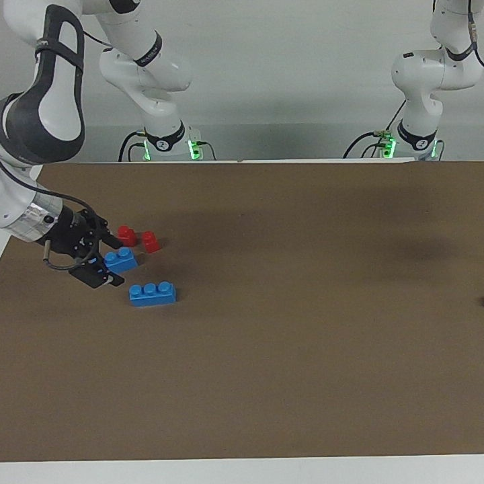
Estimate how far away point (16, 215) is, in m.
0.602
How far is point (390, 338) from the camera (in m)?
0.927
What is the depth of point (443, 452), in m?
0.790
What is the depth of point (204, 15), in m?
1.492
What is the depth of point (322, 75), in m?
1.702
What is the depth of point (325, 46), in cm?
161.0
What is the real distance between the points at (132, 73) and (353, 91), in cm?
98.7
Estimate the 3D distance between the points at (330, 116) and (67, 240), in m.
1.433
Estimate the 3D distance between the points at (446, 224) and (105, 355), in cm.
89.9
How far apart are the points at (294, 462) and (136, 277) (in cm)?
55.6
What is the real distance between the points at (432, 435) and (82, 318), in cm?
79.5
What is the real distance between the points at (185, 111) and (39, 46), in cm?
126.9
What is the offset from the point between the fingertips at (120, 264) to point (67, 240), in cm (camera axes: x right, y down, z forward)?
-3.4, -4.5, -12.5
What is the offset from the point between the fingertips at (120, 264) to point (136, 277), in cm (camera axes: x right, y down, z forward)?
-4.9, 4.4, 20.7
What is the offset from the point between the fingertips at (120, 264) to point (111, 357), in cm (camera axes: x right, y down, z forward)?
-5.8, 20.6, 9.2
